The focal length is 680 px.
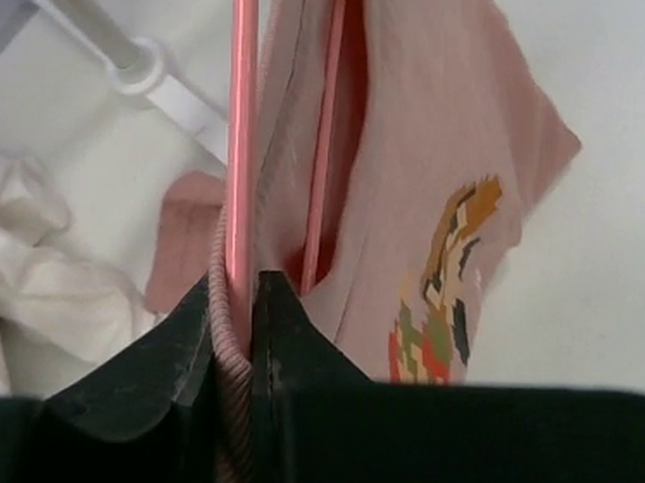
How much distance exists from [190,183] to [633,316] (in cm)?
34.2

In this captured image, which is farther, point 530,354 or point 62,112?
point 62,112

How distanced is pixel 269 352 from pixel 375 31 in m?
0.147

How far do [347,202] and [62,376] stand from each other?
41.8 cm

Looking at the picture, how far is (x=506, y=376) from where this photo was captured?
499 mm

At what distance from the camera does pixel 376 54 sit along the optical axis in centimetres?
21.9

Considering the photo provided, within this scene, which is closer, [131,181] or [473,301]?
[473,301]

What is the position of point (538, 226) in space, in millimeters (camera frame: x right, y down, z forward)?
(161, -12, 519)

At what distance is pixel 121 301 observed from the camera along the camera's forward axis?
1.743ft

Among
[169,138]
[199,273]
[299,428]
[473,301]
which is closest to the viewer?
[299,428]

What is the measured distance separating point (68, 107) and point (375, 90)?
1.525ft

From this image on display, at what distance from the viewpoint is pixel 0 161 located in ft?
1.804

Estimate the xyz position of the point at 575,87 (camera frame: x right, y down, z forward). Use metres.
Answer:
(0.198, -0.122, 0.540)

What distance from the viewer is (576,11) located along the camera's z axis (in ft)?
1.819

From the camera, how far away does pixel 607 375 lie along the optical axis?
1.609ft

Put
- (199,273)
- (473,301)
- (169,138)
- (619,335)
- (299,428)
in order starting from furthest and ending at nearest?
(169,138) → (199,273) → (619,335) → (473,301) → (299,428)

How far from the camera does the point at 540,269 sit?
513 mm

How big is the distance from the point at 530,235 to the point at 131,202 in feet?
1.067

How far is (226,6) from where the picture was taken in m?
0.605

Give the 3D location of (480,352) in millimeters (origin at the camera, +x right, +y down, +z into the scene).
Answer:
(114, 80, 505)

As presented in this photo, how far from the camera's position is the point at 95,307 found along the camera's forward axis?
0.530 m

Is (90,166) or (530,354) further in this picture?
(90,166)

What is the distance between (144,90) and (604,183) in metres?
0.377
